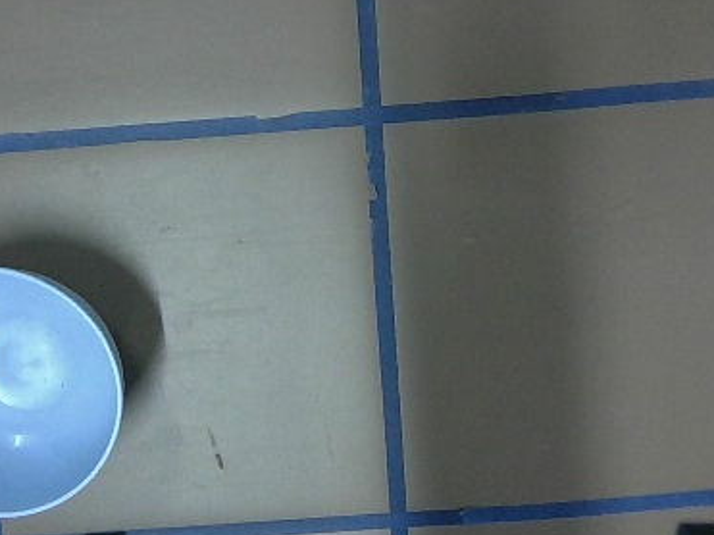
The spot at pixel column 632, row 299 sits 50.7 cm from the camera.
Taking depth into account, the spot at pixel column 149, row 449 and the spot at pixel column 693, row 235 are 33.2 cm apart.
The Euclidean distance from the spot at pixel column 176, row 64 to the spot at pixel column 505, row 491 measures 30.7 cm.
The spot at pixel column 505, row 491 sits 52.9 cm from the camera.
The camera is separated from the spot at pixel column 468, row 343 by 51.0 cm.
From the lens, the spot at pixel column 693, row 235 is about 50.1 cm away.
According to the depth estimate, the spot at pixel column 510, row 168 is 49.1 cm from the camera.
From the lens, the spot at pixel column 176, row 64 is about 47.5 cm away.
